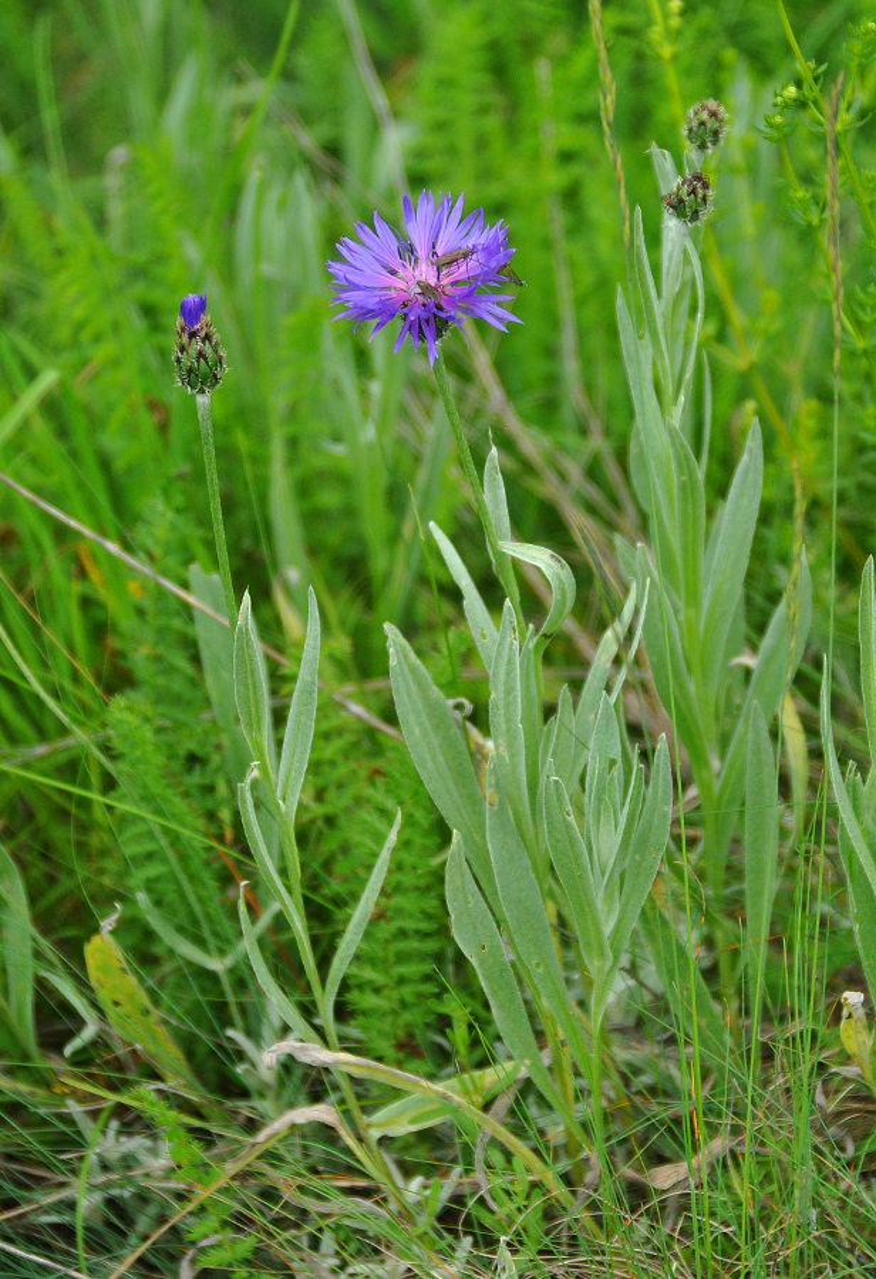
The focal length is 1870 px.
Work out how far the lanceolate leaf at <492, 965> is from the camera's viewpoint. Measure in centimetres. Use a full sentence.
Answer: From where the picture was taken, the lanceolate leaf at <492, 965> is about 50.8 cm away.
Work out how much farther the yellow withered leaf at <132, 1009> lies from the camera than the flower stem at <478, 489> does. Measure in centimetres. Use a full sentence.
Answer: The front-to-back separation from the flower stem at <478, 489> back to the yellow withered leaf at <132, 1009> is 7.3 cm.
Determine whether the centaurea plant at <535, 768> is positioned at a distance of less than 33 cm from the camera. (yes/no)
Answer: No
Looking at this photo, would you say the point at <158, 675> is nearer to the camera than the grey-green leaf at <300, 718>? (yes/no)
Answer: No
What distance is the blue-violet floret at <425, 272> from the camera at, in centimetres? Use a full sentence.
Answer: The blue-violet floret at <425, 272> lies at roughly 47.3 cm from the camera.
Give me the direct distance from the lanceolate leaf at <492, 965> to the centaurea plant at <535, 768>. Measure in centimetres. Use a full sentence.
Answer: The actual distance between the lanceolate leaf at <492, 965> and the centaurea plant at <535, 768> is close to 5.6 cm.
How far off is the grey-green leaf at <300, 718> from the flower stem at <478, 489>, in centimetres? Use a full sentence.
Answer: The Euclidean distance from the flower stem at <478, 489> to the grey-green leaf at <300, 718> measures 8.3 cm.
